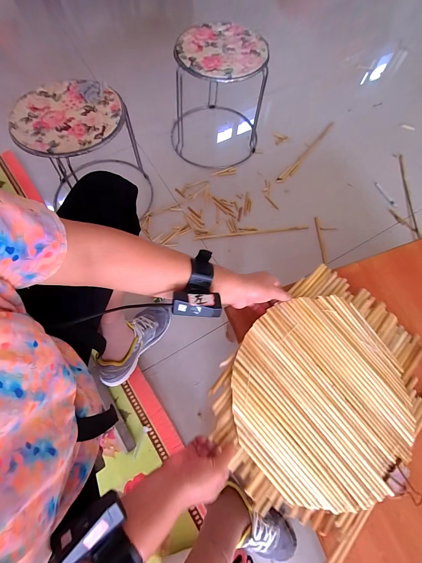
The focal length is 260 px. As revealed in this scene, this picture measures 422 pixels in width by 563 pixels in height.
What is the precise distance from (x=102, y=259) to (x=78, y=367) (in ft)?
0.672

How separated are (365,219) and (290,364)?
77.2 cm

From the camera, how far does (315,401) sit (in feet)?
1.532

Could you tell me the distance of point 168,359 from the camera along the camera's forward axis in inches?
29.75

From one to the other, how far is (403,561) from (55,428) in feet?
1.923

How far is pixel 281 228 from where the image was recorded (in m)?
0.950

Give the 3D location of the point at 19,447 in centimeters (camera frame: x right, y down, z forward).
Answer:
(-17.1, 14.8, 22.5)

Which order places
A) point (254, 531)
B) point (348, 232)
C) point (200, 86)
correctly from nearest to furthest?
1. point (254, 531)
2. point (348, 232)
3. point (200, 86)

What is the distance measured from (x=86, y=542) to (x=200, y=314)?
10.63 inches

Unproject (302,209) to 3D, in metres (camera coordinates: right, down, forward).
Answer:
(0.337, -0.268, 0.982)

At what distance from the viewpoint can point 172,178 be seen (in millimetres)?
1110

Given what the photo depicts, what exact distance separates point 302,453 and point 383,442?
0.156 metres

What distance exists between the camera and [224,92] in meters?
1.162

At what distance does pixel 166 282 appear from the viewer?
0.371 metres

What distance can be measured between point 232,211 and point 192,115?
67.3 centimetres

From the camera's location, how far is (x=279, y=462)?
1.386ft

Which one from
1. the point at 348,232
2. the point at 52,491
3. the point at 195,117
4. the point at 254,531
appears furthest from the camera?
the point at 195,117

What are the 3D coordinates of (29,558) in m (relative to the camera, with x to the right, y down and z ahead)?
(-0.148, 0.224, 0.204)

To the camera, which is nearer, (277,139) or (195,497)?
(195,497)

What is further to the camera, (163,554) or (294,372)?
(163,554)

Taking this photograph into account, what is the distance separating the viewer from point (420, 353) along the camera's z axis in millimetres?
547

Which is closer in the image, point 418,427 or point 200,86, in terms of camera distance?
point 418,427

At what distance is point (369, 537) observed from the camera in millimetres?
447
